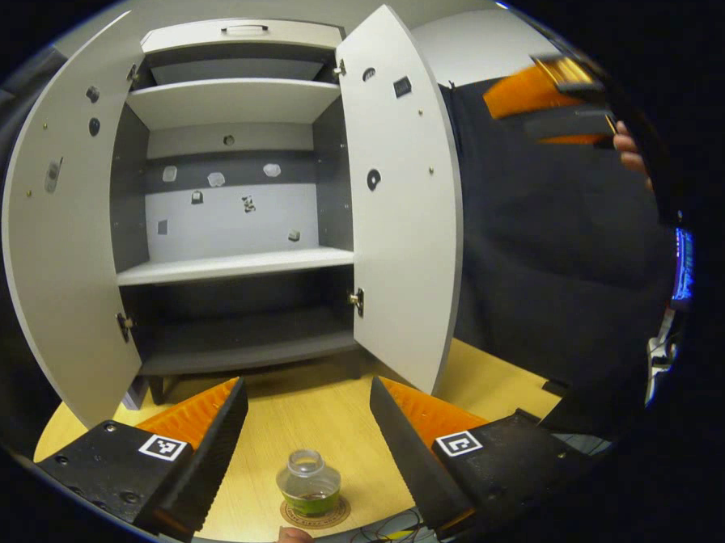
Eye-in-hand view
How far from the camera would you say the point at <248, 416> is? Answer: Approximately 40 centimetres.
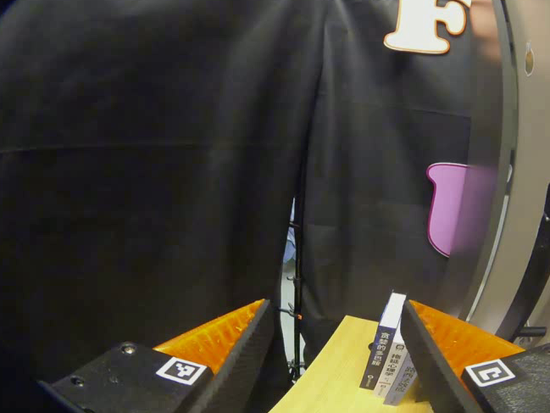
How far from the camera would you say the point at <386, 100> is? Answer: Approximately 62 centimetres.
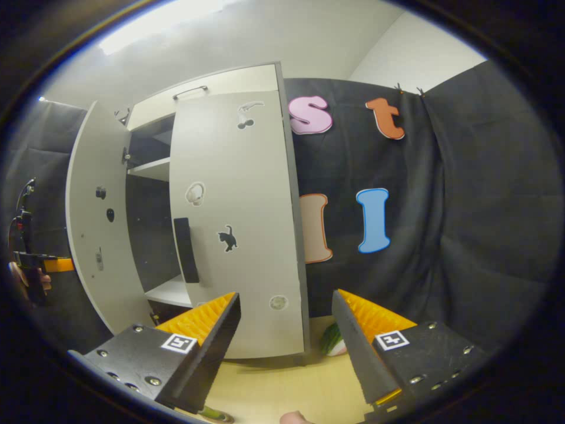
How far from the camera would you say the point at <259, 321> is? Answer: Approximately 38 centimetres.
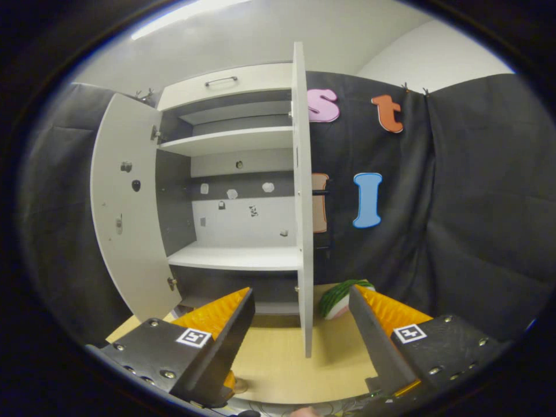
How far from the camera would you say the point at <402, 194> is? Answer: Approximately 84 centimetres.
